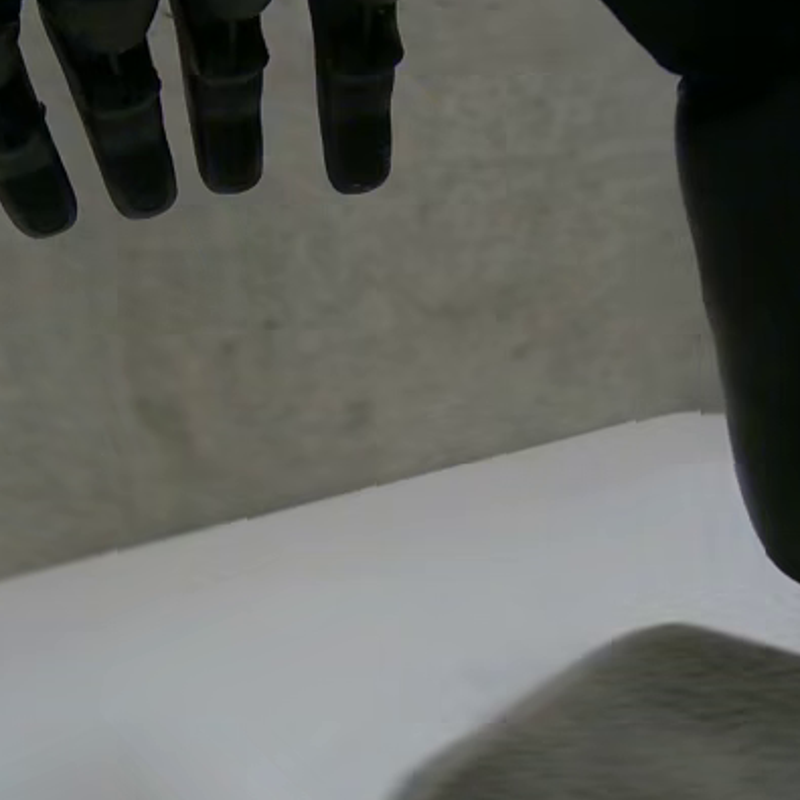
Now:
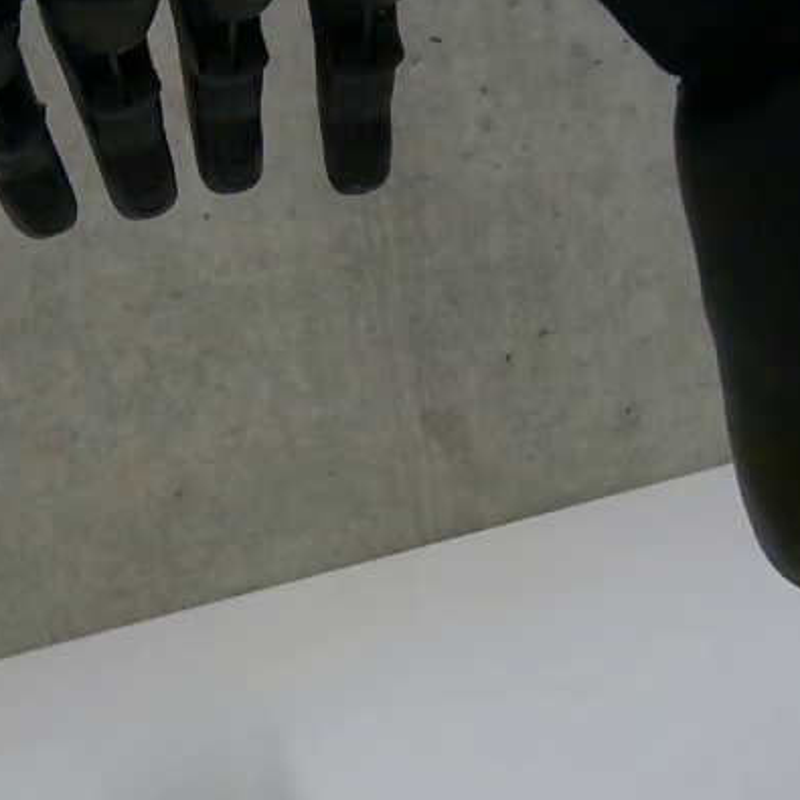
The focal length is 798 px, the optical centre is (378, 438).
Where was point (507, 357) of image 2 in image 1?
[231, 347]
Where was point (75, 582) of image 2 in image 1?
out of view
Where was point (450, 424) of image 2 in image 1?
[168, 414]
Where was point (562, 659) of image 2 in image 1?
[254, 643]
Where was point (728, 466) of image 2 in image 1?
[453, 469]
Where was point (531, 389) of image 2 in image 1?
[256, 382]
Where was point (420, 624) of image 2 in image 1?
[111, 620]
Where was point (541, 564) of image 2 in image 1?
[255, 557]
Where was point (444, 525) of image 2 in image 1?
[160, 523]
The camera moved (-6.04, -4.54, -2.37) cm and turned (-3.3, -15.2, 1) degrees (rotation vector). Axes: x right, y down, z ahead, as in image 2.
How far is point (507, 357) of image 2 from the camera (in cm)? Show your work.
Match in image 1: (231, 347)
Lens distortion: small
With the camera's turn undone = (231, 347) rotated by (3.3, 15.2, -1) degrees = (442, 302)
Shift in x = 442 - 507 = -65 px
Pixels from centre = 442 - 378 = 64 px
Depth = (focal length * move right - pixels from centre * move ahead) / shift = (798 * (-6.04) - 64 * (-2.37)) / (-65) = (-4819.92 - (-151.68)) / (-65) = -4668.24 / (-65) = 71.8 cm
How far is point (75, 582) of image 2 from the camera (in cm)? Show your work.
Match in image 1: out of view, so can't triangulate
Depth ~ 66.4 cm
